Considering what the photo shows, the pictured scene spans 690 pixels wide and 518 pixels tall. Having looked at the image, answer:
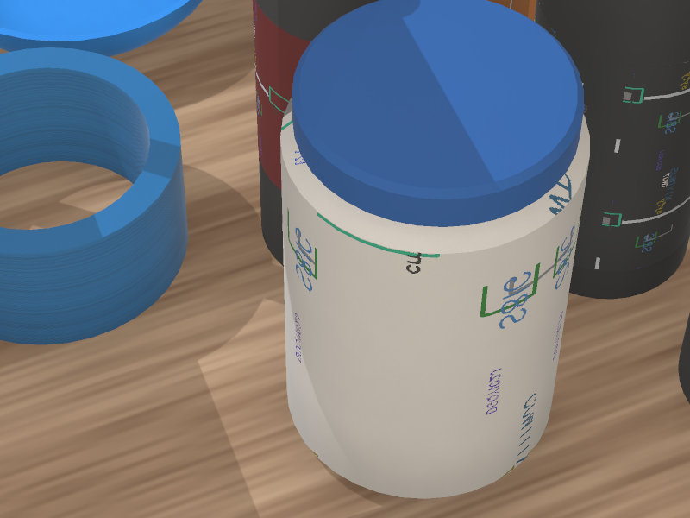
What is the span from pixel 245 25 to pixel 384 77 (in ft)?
0.775

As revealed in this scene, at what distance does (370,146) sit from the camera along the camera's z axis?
51.2 centimetres

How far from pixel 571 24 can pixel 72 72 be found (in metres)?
0.188

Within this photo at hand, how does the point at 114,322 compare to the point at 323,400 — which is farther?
the point at 114,322

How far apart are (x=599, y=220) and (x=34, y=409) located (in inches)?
7.85

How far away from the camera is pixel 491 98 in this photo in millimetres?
524

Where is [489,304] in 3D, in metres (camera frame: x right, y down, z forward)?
(0.041, 0.013, 0.534)

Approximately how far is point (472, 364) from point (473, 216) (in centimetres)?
6.2

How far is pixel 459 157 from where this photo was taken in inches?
20.06

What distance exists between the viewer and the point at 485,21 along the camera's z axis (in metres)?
0.544

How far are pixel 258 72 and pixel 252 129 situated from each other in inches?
3.96

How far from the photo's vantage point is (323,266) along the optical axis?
0.539 m

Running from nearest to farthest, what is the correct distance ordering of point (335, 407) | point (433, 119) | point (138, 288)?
point (433, 119) < point (335, 407) < point (138, 288)

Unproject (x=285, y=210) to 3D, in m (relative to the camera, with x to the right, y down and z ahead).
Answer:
(-0.017, -0.014, 0.552)

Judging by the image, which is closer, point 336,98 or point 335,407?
point 336,98

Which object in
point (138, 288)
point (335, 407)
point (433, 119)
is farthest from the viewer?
point (138, 288)

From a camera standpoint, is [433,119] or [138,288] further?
[138,288]

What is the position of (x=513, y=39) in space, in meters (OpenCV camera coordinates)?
(0.048, -0.062, 0.540)

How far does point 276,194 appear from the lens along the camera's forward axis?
0.649 m

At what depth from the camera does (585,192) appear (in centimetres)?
62.9

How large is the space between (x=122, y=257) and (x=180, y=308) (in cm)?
3.8

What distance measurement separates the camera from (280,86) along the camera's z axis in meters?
0.606

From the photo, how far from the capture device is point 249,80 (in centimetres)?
73.6
